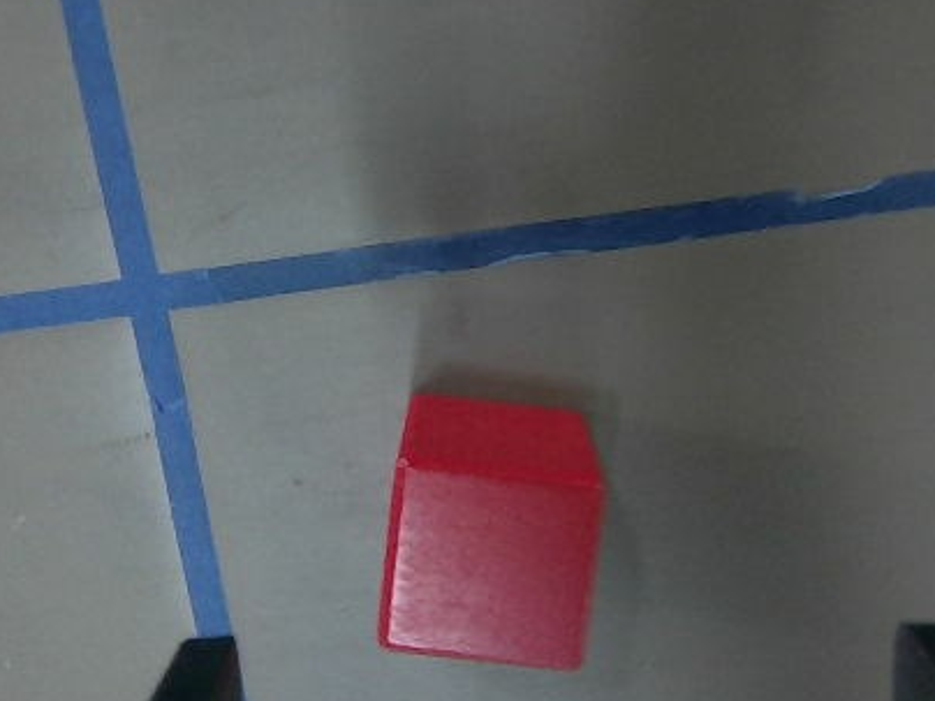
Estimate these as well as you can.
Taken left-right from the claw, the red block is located 0.8 cm left.
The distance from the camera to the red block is 24.4 cm.
